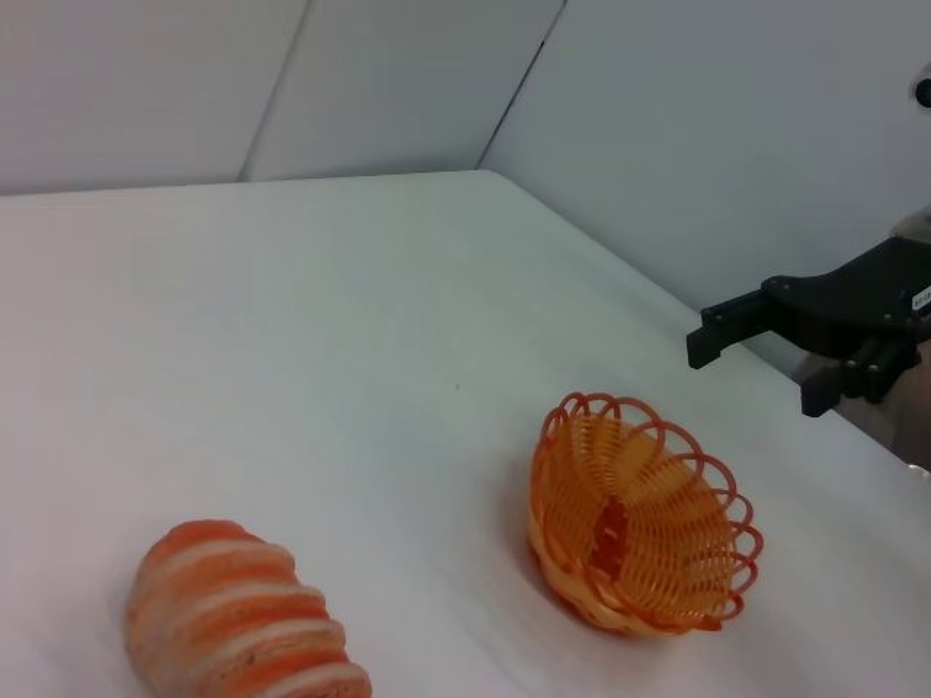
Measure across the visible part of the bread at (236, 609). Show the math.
Real size ≈ 6.5 cm
Edges: (124, 609), (326, 609)
Size in the image = 326 - 124 = 202 px
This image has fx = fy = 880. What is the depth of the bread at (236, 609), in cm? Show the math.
Distance = focal length × real size / size in the image = 880 × 6.5 / 202 = 28.3 cm
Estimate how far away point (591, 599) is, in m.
0.396
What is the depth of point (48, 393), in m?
0.369
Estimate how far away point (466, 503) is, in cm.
45.0
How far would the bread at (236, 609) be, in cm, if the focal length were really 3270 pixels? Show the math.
Distance = focal length × real size / size in the image = 3270 × 6.5 / 202 = 105.2 cm
